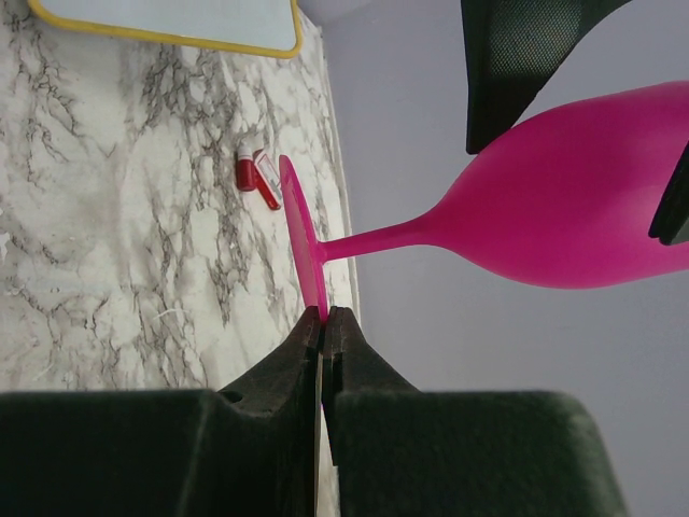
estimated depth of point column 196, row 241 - 17 inches
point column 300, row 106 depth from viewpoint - 27 inches
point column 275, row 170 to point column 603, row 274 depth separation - 16 inches
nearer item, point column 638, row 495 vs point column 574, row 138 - point column 574, row 138
